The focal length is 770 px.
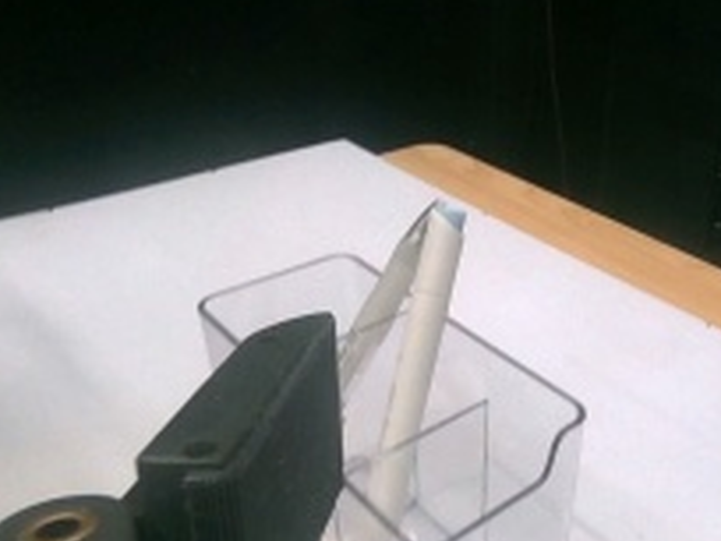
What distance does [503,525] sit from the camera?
7.86 inches

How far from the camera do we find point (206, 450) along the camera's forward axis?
0.07 metres

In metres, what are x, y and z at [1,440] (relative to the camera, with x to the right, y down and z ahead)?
(-0.160, 0.078, 0.375)

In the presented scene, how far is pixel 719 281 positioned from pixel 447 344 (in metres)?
0.32

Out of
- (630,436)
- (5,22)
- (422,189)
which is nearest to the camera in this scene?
(630,436)

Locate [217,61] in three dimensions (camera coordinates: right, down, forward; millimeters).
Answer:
(-160, -240, 947)

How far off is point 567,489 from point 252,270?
1.072 feet

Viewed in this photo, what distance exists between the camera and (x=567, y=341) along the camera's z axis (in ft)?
1.37

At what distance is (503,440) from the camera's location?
0.24m

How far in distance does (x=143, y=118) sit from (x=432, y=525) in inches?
29.27

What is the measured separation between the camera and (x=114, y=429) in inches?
14.81

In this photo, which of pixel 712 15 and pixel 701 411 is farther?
pixel 712 15

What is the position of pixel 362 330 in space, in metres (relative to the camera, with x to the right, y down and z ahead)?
(0.001, 0.021, 0.268)

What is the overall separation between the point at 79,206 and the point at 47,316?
5.99 inches

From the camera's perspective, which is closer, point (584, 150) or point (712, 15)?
point (712, 15)

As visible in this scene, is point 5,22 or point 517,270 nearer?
point 517,270

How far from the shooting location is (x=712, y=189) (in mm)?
1632

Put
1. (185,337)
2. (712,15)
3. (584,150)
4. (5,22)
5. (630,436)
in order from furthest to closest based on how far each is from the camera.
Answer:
1. (584,150)
2. (712,15)
3. (5,22)
4. (185,337)
5. (630,436)

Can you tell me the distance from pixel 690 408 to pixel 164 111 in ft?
2.35

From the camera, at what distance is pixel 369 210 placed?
0.58 metres

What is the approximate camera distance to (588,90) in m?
1.67

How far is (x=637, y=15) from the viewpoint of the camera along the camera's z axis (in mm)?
1605

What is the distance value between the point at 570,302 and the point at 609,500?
16.3cm
